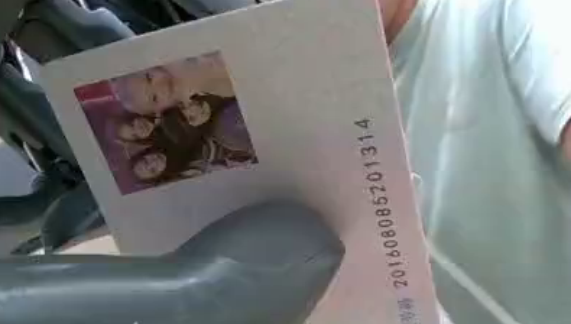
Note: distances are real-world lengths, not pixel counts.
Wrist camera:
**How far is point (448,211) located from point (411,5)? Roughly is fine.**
around 0.25 meters

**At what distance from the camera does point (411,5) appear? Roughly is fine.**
around 0.74 meters

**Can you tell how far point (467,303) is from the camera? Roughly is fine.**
around 0.66 meters

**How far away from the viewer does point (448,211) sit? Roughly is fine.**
around 0.67 meters

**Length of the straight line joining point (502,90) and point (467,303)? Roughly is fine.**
around 0.23 meters

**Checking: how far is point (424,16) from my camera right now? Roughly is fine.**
around 0.72 meters

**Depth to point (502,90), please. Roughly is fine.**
around 0.65 meters

